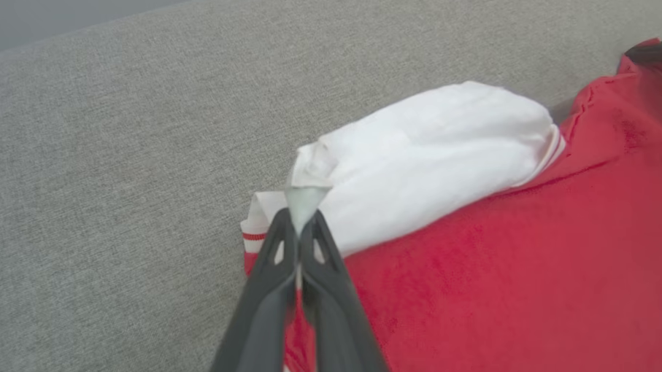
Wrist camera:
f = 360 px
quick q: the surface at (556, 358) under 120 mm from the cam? no
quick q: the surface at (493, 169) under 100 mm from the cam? no
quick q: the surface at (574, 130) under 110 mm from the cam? no
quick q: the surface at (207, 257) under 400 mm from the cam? yes
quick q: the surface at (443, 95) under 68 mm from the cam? no
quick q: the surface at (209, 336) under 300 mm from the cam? yes
